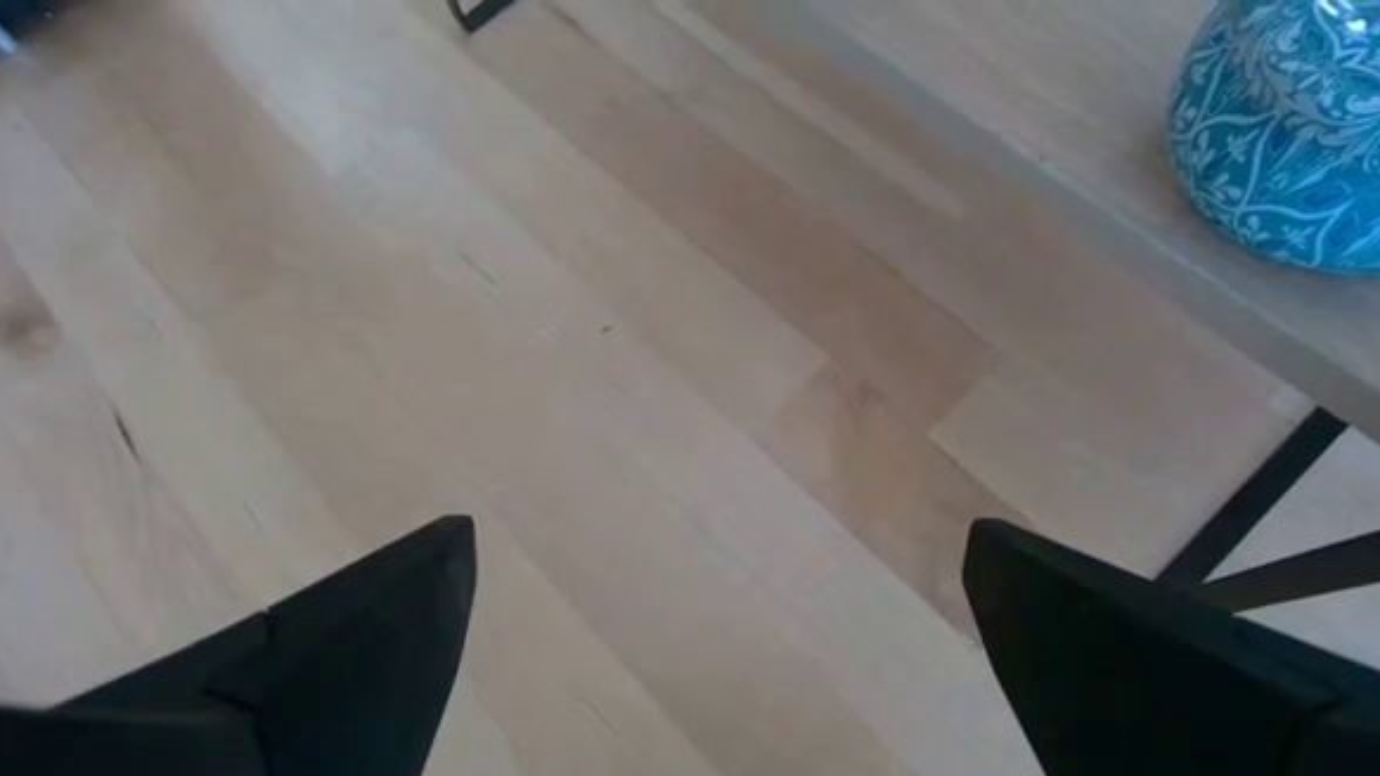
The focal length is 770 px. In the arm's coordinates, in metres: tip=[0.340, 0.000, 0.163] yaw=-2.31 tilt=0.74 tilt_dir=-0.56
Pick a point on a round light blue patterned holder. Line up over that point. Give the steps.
Round light blue patterned holder: at (1293, 105)
Spot straight below the gripper: (766, 653)
Gap right in the picture ≈ 0.090 m
Gap up in the picture ≈ 0.068 m
Picture right, in the arm's axes = (cos(yaw), sin(yaw)) = (cos(-2.31), sin(-2.31)) = (-0.674, -0.739)
Picture up, in the arm's axes = (-sin(yaw), cos(yaw)) = (0.739, -0.674)
Move = gap right * picture right + gap up * picture up = 0.090 * (-0.674, -0.739) + 0.068 * (0.739, -0.674) = (-0.010, -0.112) m
Goal = tip + move = (0.340, 0.000) + (-0.010, -0.112) = (0.330, -0.112) m
Distance to move = sqrt((-0.010)^2 + (-0.112)^2) = 0.112 m
Already lined up (within 0.02 m)? 0.112 >= 0.02, so no
